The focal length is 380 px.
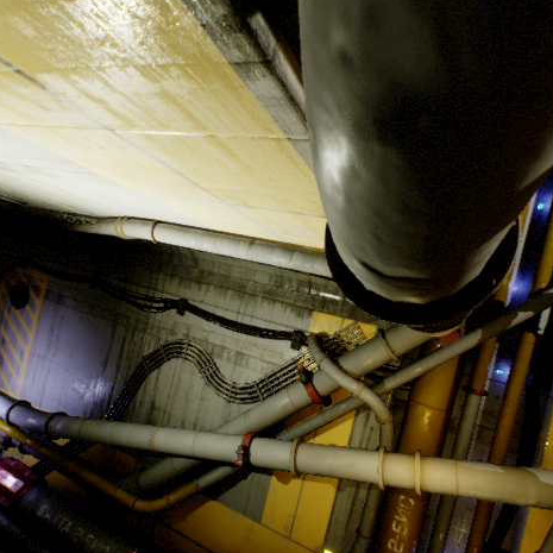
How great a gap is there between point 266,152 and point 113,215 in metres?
4.93

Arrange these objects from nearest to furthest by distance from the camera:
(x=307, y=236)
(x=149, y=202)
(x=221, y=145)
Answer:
(x=221, y=145), (x=307, y=236), (x=149, y=202)

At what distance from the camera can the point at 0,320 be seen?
11691 millimetres

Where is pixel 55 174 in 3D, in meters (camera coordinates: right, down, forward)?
(-2.13, -0.97, 3.75)

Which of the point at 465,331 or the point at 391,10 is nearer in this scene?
the point at 391,10

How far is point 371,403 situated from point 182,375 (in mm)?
4527

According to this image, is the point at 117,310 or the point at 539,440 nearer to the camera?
the point at 539,440

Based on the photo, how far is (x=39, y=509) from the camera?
27.2 ft

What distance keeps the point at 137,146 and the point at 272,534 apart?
25.7 feet

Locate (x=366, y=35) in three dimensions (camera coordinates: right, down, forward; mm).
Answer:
(111, -295, 488)

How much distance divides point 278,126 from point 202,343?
7.63 meters

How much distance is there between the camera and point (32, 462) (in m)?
10.3

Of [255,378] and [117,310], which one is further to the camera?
[117,310]

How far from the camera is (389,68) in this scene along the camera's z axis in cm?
50

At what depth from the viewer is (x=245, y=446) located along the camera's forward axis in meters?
6.52

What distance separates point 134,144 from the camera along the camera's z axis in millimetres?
2218

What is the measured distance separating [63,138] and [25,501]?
9.62 meters

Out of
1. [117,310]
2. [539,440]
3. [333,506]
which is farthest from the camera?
[117,310]

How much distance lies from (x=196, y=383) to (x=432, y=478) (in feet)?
17.2

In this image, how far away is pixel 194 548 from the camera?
7.95 m

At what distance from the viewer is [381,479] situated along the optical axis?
554 cm

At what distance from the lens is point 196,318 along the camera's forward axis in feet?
29.0

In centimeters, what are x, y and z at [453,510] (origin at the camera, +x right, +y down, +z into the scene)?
(305, 405, 629)
